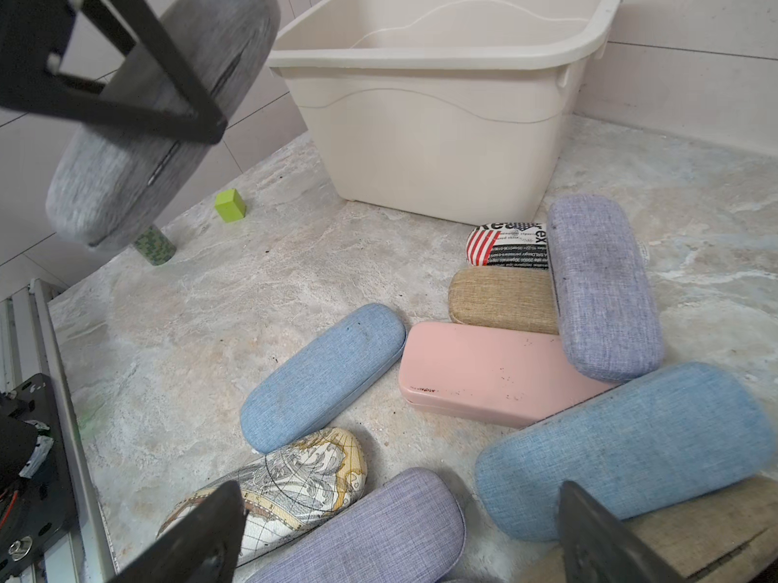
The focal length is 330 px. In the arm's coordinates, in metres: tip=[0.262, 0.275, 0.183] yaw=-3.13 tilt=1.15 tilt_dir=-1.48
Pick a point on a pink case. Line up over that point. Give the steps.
Pink case: pixel (491, 375)
Going straight down, the gripper lands at: (438, 549)
Gap right in the image ≈ 0.050 m
Gap up in the image ≈ 0.103 m
Image right, in the arm's axes = (cos(yaw), sin(yaw)) = (cos(-3.13), sin(-3.13)) = (-1.000, -0.012)
Image up, in the arm's axes = (-sin(yaw), cos(yaw)) = (0.012, -1.000)
Move = gap right * image right + gap up * image up = 0.050 * (-1.000, -0.012) + 0.103 * (0.012, -1.000) = (-0.049, -0.104) m
Target = tip + move = (0.262, 0.275) + (-0.049, -0.104) = (0.213, 0.171) m
Length of the move = sqrt((-0.049)^2 + (-0.104)^2) = 0.115 m
Already lined up (within 0.02 m)? 0.115 >= 0.02, so no
